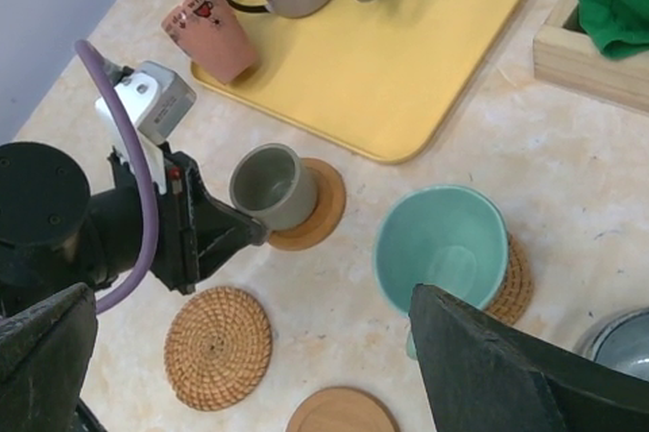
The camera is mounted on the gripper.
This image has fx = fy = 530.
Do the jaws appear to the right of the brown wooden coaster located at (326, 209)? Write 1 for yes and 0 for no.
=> 0
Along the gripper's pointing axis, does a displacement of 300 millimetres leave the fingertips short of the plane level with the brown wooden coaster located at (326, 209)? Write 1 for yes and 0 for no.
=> 0
